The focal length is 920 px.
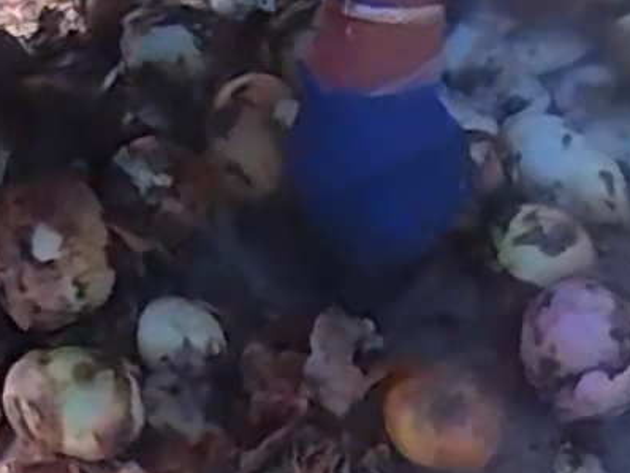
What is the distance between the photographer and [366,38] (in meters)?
0.40

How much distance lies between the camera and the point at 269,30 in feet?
1.84

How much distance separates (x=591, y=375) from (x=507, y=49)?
0.24m

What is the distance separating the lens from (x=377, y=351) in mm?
477

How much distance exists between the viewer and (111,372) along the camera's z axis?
43.9cm

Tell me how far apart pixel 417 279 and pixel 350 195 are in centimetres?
5.7

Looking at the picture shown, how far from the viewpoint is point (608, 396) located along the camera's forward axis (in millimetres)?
416

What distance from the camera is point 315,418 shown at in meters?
0.45

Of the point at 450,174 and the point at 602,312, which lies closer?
the point at 602,312

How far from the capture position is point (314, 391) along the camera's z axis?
45.4 centimetres

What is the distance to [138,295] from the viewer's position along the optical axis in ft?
1.64

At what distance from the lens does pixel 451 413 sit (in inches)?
15.80

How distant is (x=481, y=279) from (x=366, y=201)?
0.07 m

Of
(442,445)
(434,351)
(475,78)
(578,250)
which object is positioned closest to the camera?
(442,445)

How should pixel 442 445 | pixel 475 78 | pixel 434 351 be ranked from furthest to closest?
pixel 475 78
pixel 434 351
pixel 442 445

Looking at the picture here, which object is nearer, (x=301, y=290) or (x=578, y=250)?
(x=578, y=250)

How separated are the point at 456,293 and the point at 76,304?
0.640ft

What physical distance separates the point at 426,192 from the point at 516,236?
5.2cm

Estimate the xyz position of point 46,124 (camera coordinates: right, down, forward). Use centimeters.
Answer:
(-14.8, -6.2, 52.2)

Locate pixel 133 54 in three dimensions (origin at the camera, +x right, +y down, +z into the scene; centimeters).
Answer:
(-10.9, -11.0, 56.8)

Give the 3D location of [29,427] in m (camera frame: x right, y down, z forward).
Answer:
(-0.130, 0.087, 0.430)

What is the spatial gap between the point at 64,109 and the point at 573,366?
12.33 inches

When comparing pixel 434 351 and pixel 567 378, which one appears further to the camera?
pixel 434 351
